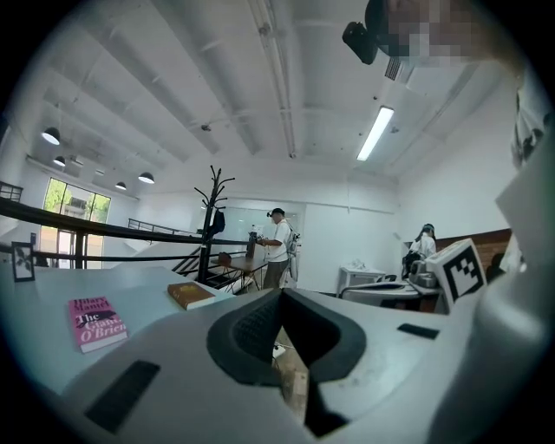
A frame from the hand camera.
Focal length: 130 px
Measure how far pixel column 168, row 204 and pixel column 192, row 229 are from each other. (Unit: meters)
1.63 m

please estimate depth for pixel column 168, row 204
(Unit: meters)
It's 3.99 m away.

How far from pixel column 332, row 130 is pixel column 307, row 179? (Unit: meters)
~1.26 m

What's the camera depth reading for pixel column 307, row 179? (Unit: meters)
Around 3.14 m.

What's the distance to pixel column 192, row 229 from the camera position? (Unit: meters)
Pixel column 192, row 229 sits about 3.75 m away.

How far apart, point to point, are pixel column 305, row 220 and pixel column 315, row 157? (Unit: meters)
Straight line: 1.73 m.

